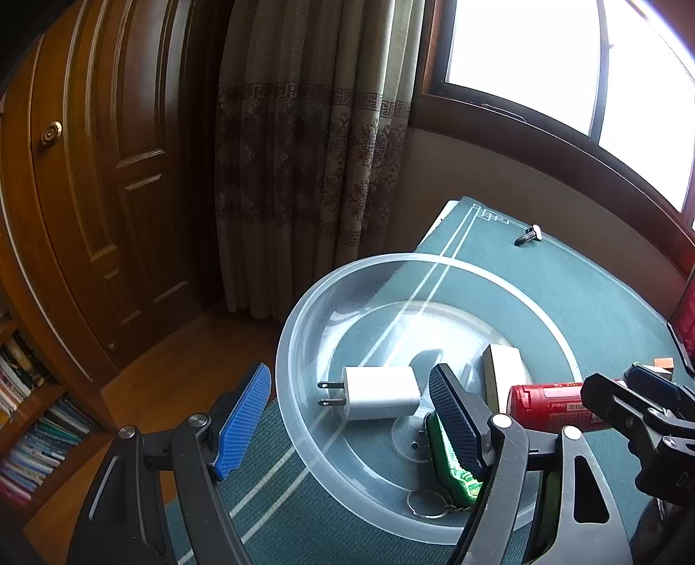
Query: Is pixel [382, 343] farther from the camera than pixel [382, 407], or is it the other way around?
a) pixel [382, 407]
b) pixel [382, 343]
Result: b) pixel [382, 343]
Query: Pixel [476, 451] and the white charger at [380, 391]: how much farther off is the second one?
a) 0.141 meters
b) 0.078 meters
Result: b) 0.078 meters
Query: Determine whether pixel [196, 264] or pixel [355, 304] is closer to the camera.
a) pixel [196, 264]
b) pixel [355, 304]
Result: b) pixel [355, 304]
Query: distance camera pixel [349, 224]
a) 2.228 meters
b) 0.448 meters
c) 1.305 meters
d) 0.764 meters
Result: d) 0.764 meters
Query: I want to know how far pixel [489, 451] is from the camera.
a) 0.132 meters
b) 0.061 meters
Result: b) 0.061 meters
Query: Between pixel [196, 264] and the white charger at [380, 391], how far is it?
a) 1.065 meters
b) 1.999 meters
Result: a) 1.065 meters
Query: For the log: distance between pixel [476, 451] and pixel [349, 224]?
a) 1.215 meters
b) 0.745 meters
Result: b) 0.745 meters
